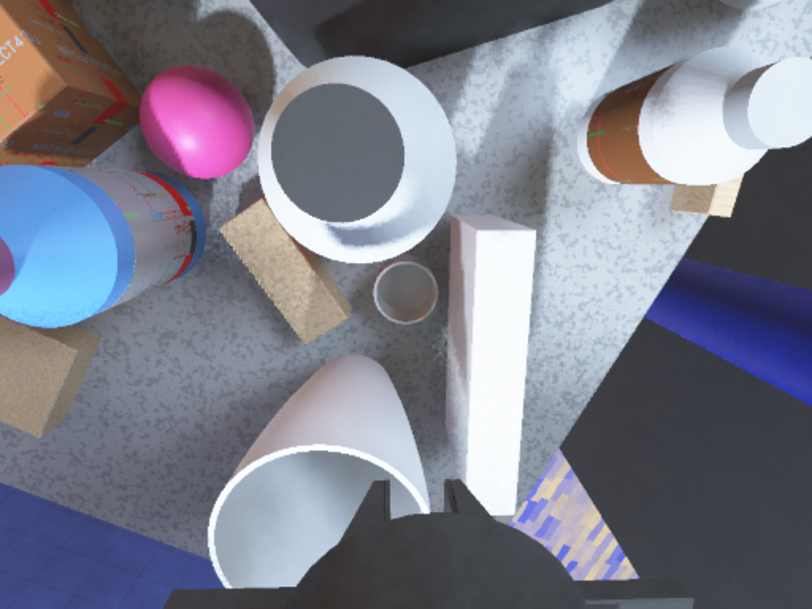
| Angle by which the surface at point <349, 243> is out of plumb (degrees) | 29 |
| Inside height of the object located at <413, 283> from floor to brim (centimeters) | 2.4 |
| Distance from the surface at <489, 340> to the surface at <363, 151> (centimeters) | 13.1 |
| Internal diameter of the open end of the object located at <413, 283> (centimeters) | 3.6 |
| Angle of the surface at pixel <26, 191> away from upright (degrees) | 38 |
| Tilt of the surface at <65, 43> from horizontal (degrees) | 90 |
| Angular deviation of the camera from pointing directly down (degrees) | 15 |
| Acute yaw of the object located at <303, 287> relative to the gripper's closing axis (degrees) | 56 |
